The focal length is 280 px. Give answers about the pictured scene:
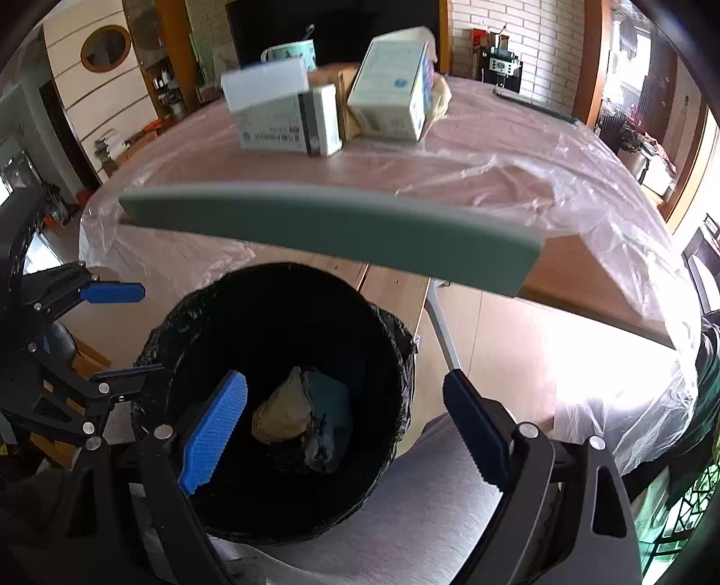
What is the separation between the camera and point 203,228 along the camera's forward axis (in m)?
0.16

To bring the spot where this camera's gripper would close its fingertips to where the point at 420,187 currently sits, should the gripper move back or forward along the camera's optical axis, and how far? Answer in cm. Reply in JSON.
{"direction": "forward", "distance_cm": 3.2}

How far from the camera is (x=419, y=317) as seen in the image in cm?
49.0

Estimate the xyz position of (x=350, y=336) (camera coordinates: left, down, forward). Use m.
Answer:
(-0.004, 0.032, 0.264)

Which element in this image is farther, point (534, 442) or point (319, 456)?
point (319, 456)

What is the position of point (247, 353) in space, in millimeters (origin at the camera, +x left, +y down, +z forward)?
(121, 61, 319)

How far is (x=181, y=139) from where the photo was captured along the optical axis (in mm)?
296

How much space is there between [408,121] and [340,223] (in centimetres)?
10.8

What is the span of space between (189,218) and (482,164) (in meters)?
0.22

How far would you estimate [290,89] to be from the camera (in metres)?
0.13

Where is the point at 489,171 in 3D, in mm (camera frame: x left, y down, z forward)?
(-107, -98, 169)

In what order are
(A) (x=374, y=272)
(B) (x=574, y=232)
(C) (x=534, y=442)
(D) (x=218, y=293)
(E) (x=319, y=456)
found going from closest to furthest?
(C) (x=534, y=442)
(B) (x=574, y=232)
(D) (x=218, y=293)
(E) (x=319, y=456)
(A) (x=374, y=272)

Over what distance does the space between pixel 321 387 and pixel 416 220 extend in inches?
10.42

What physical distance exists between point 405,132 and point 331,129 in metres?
0.06

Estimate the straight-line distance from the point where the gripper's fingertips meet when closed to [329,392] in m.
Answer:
0.21

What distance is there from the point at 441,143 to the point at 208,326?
284mm

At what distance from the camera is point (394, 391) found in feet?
0.64

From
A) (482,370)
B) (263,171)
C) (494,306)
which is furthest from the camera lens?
(494,306)

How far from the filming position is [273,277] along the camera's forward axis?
257 millimetres

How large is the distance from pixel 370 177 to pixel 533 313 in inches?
43.49

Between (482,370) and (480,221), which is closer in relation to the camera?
(480,221)

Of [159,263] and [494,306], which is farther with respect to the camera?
[494,306]

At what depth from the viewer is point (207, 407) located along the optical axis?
84 mm

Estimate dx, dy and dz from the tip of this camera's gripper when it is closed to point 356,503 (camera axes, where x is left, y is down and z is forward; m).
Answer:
(-0.005, 0.093, 0.017)

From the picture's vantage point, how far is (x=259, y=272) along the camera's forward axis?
10.03 inches

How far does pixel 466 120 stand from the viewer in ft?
0.75

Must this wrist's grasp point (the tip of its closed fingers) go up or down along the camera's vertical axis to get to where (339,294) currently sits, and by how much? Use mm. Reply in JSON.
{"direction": "up", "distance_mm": 44}
